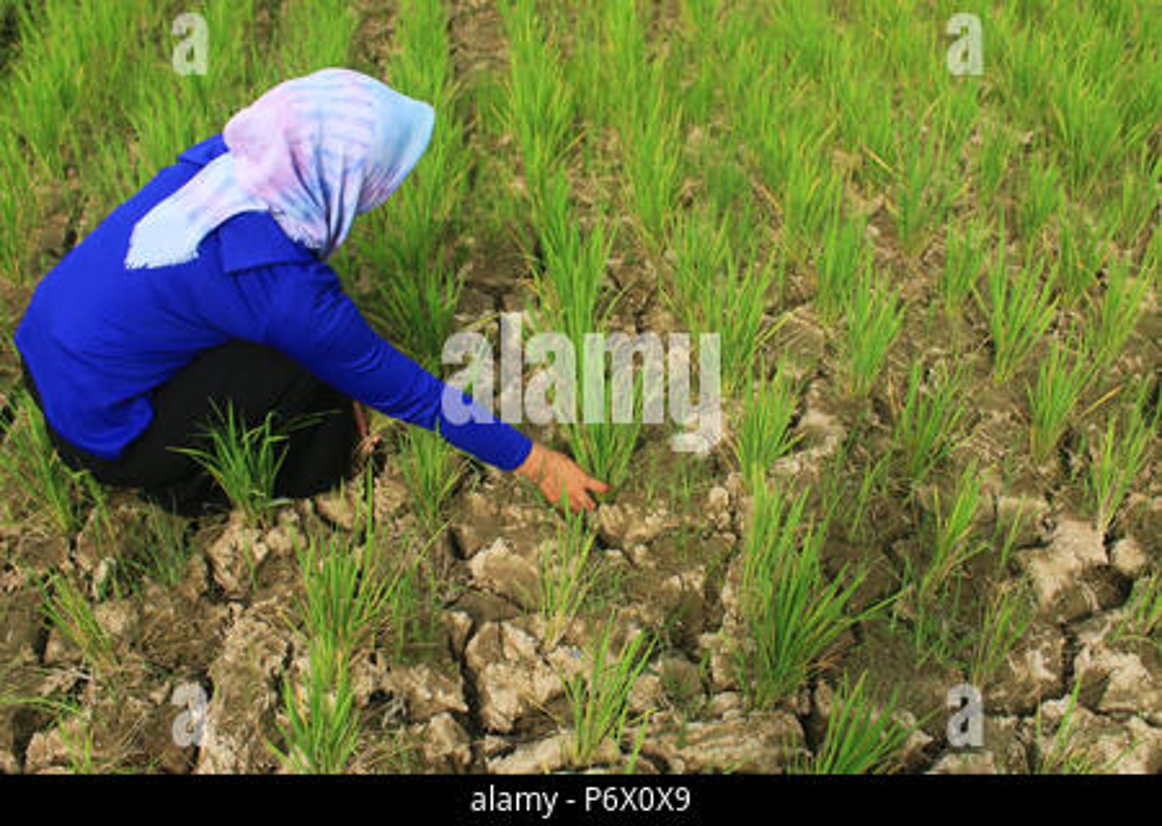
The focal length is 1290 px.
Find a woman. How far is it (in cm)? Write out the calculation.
Position in the image: (249, 308)
Endpoints: (37, 401), (424, 148)
Span in the image = √((424 - 37)² + (401 - 148)²) = 462 px
Physical span ≈ 76.2 cm
Depth = focal length × physical span / span in the image = 1290 × 76.2 / 462 = 212.8 cm
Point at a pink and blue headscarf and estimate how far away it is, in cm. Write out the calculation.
Position in the image: (295, 166)
Endpoints: (130, 246), (427, 104)
Span in the image = √((427 - 130)² + (246 - 104)²) = 329 px
Physical span ≈ 52.5 cm
Depth = focal length × physical span / span in the image = 1290 × 52.5 / 329 = 205.9 cm
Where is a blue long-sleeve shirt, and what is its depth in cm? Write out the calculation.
Position in the image: (213, 305)
Endpoints: (32, 300), (528, 440)
Span in the image = √((528 - 32)² + (440 - 300)²) = 515 px
Physical span ≈ 84.9 cm
Depth = focal length × physical span / span in the image = 1290 × 84.9 / 515 = 212.7 cm
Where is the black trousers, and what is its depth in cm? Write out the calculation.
Position in the image: (207, 409)
Endpoints: (58, 453), (352, 411)
Span in the image = √((352 - 58)² + (453 - 411)²) = 297 px
Physical span ≈ 52.8 cm
Depth = focal length × physical span / span in the image = 1290 × 52.8 / 297 = 229.3 cm
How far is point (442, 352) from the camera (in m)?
2.65
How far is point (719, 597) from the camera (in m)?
2.36
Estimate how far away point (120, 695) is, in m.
2.20
